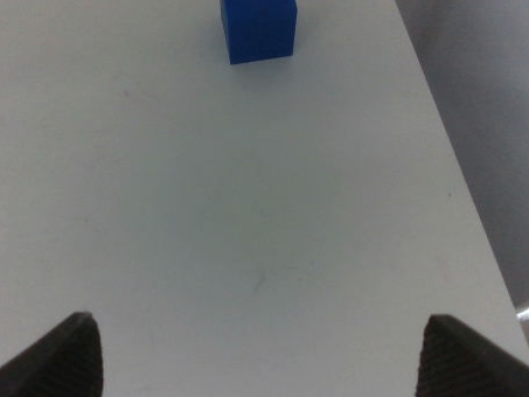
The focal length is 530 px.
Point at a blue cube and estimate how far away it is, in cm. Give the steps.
Position in the image: (259, 20)
Endpoints: (224, 31), (294, 31)
Size in pixels = 294 - 224 = 70 px
Actual size ~ 5.4 cm
Depth = focal length * actual size / size in pixels = 530 * 5.4 / 70 = 40.9 cm
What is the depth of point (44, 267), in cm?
36.5
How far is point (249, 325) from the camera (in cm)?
34.3
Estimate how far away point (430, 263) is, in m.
0.35
